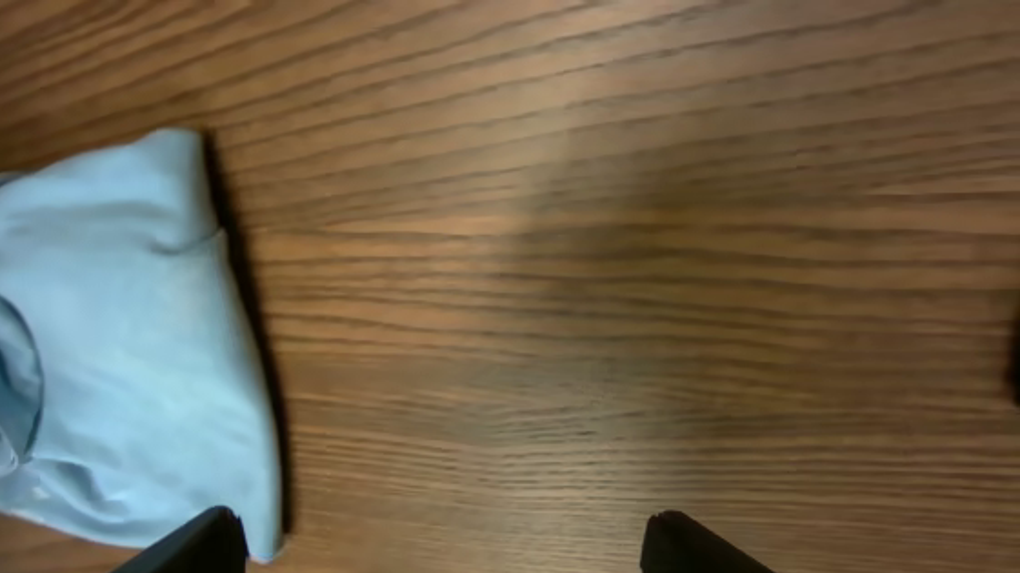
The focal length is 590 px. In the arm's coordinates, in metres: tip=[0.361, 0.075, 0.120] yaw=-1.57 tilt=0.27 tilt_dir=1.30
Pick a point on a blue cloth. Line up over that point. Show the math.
Blue cloth: at (70, 401)
Spot straight below the gripper: (536, 302)
Error right in the image ≈ -0.209 m
Error up in the image ≈ -0.063 m
Image right, in the arm's axes = (cos(yaw), sin(yaw)) = (cos(-1.57), sin(-1.57)) = (0.001, -1.000)
Image up, in the arm's axes = (-sin(yaw), cos(yaw)) = (1.000, 0.001)
Move = error right × image right + error up × image up = -0.209 × (0.001, -1.000) + (-0.063) × (1.000, 0.001) = (-0.063, 0.209) m
New position = tip + move = (0.361, 0.075) + (-0.063, 0.209) = (0.298, 0.284) m
Length of the move = √((-0.063)² + 0.209²) = 0.218 m
Already lined up (within 0.02 m)? 0.218 ≥ 0.02, so no
